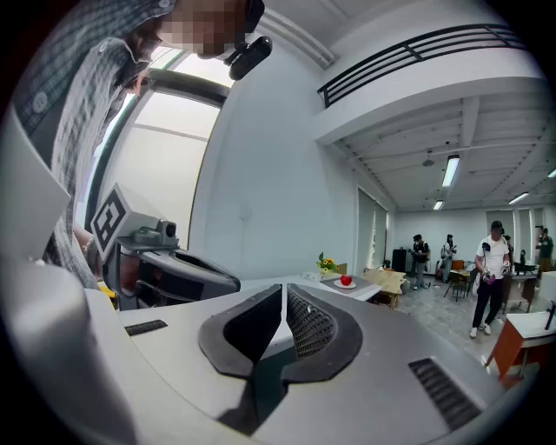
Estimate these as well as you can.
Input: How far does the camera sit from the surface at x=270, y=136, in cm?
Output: 114.7cm
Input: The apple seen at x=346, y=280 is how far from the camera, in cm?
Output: 79.7cm
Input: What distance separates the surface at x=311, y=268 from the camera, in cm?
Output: 142.6cm
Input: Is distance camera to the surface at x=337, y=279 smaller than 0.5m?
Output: No
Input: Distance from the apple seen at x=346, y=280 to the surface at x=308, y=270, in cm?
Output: 63.5cm
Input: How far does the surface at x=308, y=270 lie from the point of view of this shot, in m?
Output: 1.398m
